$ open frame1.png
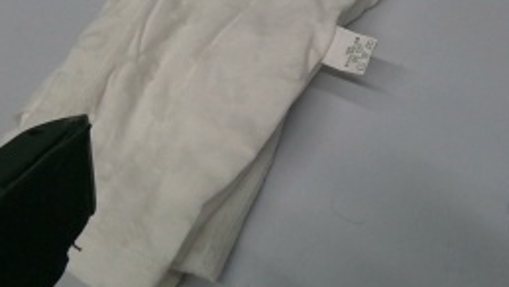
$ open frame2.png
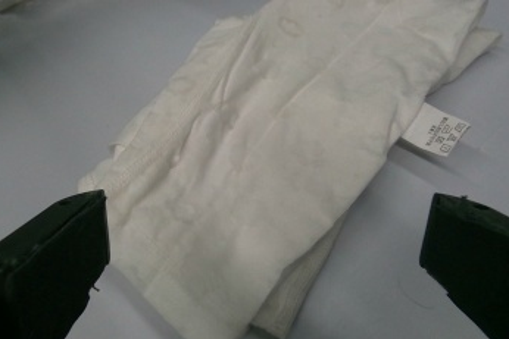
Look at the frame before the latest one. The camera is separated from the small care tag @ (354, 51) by 8.3 inches.
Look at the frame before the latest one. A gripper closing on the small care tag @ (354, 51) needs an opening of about 0.8 inches.
